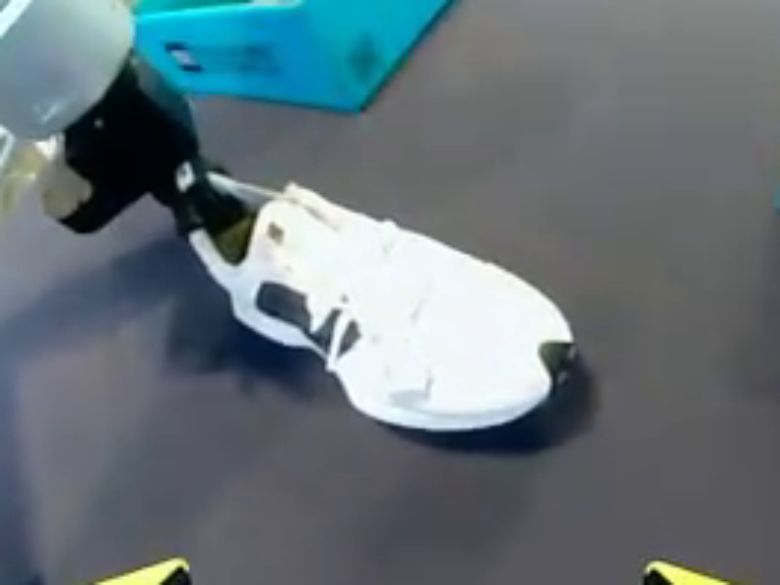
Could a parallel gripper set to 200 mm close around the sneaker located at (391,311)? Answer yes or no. Yes.
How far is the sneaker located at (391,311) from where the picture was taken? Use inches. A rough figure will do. 15 in.
